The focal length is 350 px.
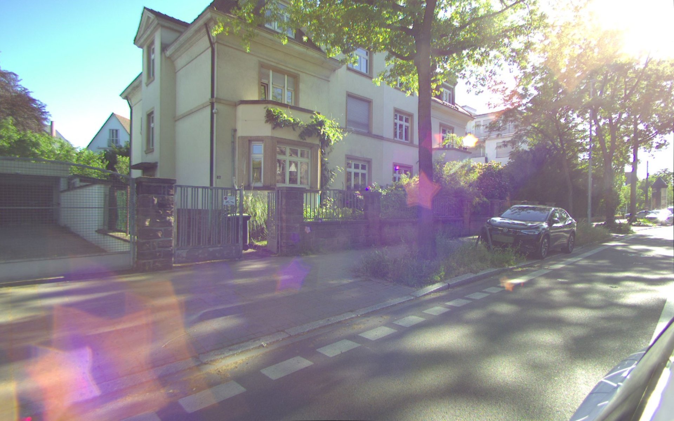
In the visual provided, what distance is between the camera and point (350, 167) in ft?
60.0

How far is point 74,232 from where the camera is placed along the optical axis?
13.7 metres

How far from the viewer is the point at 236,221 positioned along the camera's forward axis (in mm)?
8408

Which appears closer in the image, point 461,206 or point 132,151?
point 461,206

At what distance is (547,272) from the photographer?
8239 millimetres

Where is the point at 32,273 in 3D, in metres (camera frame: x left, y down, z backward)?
(5.06, 1.09, -5.88)

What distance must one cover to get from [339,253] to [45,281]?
249 inches

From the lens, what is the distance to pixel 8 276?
568 centimetres

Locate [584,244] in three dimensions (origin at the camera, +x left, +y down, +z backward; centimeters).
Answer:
(-1059, 152, -1463)

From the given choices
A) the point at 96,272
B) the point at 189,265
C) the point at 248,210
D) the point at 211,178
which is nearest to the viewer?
the point at 96,272

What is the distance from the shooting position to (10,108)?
3624 cm

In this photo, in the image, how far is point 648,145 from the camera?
36001 mm

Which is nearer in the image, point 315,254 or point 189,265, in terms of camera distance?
point 189,265

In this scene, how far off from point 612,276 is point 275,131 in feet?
36.2

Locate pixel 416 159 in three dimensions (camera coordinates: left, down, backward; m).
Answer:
(-5.29, -2.83, -22.03)

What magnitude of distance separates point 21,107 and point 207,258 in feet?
139

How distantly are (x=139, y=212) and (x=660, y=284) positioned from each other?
10.6 metres

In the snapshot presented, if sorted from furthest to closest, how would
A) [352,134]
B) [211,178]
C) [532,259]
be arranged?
[352,134] > [211,178] > [532,259]

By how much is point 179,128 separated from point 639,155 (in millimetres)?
39051

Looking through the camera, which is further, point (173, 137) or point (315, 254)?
point (173, 137)

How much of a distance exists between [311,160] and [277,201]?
5757 millimetres

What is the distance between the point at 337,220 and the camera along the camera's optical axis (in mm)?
10440

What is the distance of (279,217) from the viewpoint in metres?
9.38
